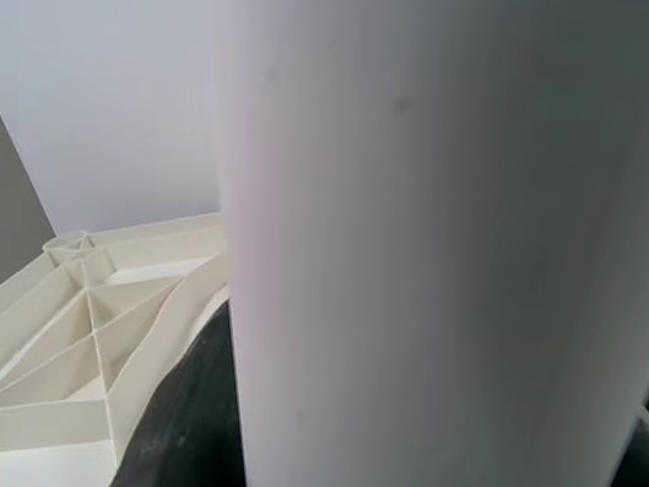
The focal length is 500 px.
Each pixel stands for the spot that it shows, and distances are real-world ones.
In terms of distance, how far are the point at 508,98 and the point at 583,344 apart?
0.089 feet

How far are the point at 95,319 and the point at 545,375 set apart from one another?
1.262 feet

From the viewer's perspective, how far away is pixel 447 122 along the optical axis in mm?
44

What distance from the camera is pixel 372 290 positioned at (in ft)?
0.166

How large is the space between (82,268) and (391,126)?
487 mm

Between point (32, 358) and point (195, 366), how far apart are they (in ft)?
1.093

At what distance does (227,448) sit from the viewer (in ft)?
0.199

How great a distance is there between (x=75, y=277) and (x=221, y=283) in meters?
0.149

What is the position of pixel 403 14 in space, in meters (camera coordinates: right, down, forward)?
(0.007, -0.019, 0.042)

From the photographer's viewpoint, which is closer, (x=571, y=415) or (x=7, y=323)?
(x=571, y=415)

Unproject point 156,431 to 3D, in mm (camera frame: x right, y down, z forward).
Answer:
(-20, 23, 60)

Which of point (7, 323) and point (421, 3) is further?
point (7, 323)

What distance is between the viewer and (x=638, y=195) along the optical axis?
4.6 cm

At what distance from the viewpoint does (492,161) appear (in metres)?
0.044

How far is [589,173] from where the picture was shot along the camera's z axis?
4.5cm

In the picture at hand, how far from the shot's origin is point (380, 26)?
0.139 ft

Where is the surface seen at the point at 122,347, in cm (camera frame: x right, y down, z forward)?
(-13.6, 7.0, 33.5)

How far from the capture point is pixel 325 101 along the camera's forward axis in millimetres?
46

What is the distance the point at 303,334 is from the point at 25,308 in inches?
16.82

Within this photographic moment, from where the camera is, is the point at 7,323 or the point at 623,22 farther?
the point at 7,323

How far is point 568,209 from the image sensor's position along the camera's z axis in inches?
1.80
